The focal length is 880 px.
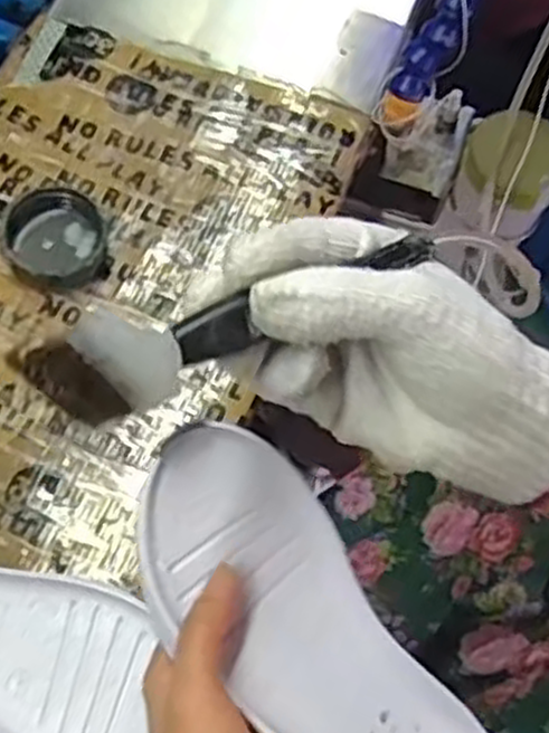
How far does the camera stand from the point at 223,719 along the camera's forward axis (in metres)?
0.345

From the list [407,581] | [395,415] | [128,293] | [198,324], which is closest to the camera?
[198,324]

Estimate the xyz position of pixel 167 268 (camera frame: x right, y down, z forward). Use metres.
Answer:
(-0.066, -0.060, 0.540)

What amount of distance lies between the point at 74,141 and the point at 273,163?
129 mm

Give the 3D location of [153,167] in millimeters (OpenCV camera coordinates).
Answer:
(-78, -129, 568)

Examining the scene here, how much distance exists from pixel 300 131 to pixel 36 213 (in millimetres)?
181

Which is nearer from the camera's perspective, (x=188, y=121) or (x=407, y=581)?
(x=188, y=121)

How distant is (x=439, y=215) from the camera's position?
2.230 feet

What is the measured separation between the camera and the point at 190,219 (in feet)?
1.818

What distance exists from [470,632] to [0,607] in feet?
0.989

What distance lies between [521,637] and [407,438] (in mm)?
286

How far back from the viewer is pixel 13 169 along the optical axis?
1.829ft

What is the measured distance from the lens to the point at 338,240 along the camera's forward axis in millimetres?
338

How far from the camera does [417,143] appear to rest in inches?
26.39

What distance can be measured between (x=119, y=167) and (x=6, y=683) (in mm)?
317

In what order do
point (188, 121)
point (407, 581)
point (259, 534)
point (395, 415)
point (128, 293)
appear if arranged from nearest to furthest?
point (395, 415) < point (259, 534) < point (128, 293) < point (188, 121) < point (407, 581)

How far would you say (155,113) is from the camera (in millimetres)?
586

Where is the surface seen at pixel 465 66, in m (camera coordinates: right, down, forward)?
(0.234, -0.367, 1.085)

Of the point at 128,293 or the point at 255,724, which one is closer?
the point at 255,724

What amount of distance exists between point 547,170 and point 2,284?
0.385 metres

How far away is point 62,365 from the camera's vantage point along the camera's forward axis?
10.85 inches

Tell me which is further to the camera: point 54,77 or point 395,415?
point 54,77

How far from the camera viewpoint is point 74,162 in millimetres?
564
